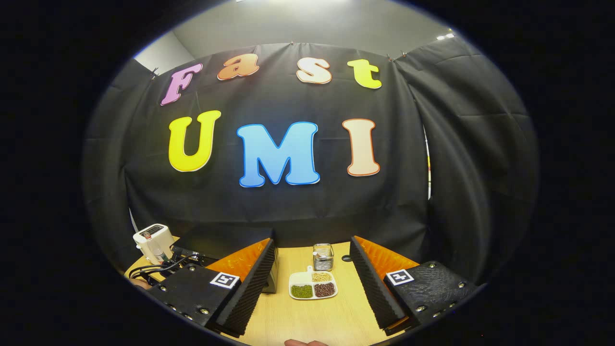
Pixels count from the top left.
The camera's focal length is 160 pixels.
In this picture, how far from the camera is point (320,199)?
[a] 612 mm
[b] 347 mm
a
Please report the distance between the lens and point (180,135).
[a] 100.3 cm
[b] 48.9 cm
b
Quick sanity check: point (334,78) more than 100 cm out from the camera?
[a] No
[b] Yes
a
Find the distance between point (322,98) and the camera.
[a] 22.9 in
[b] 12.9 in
a
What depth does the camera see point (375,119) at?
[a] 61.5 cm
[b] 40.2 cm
a
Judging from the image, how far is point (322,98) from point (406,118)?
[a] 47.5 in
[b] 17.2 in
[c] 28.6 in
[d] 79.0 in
b
